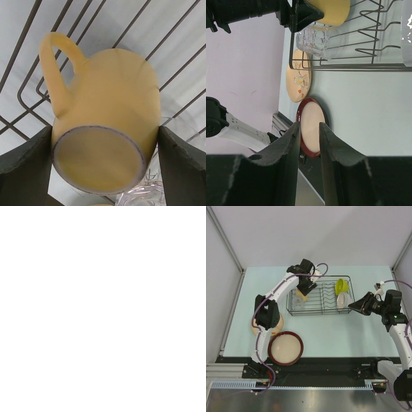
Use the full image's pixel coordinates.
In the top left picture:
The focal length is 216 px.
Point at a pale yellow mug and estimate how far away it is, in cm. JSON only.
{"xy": [108, 105], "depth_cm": 12.2}
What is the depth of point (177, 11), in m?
0.19
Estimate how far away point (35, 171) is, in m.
0.11
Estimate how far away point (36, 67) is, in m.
0.25
